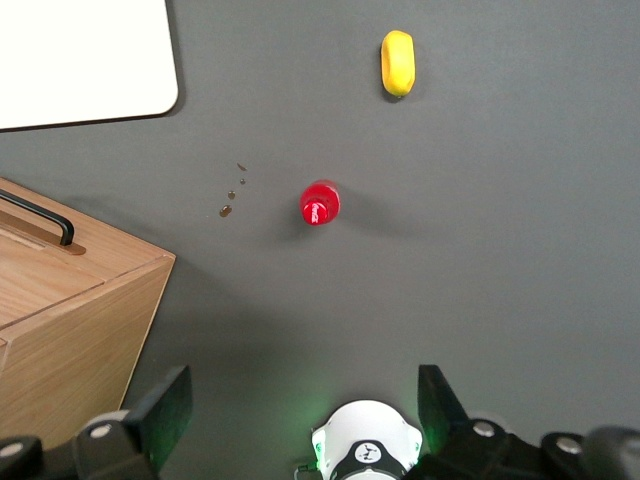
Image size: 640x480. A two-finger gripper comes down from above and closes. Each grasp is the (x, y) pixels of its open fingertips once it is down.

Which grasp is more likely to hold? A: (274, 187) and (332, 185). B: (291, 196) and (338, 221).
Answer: B

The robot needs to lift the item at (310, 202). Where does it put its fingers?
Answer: [[308, 240], [327, 176]]

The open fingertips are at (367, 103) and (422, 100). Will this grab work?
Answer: No

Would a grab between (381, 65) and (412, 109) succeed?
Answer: No

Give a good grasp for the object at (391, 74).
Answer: [[374, 69], [418, 63]]

